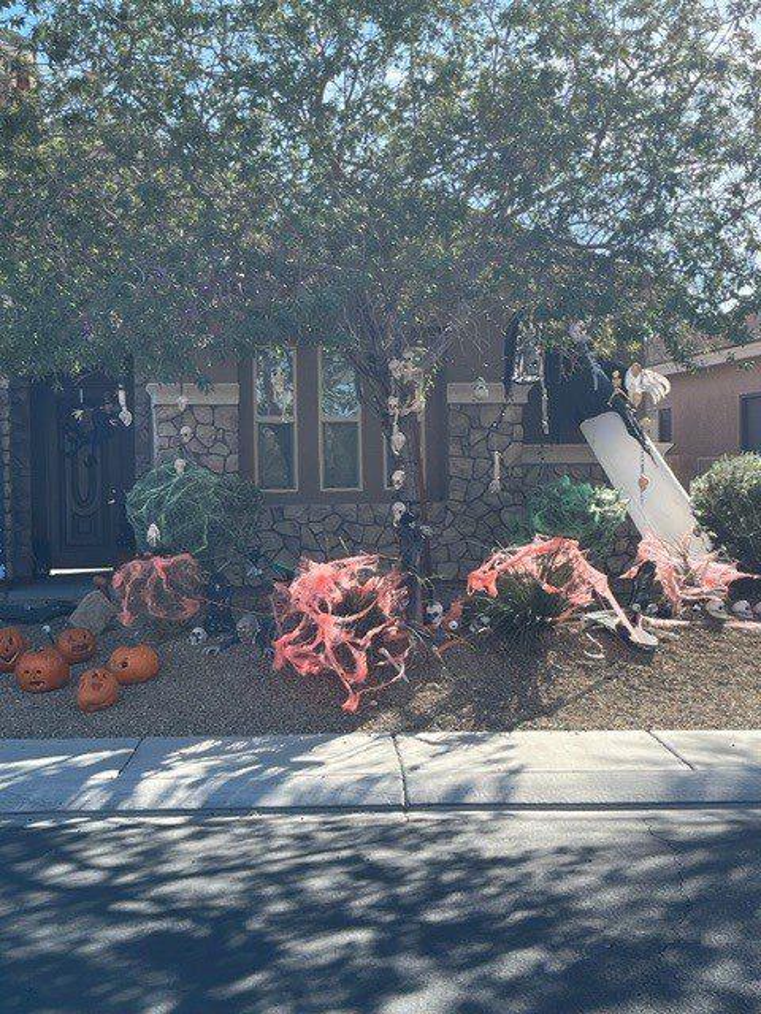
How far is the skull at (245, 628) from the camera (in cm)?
1043.0
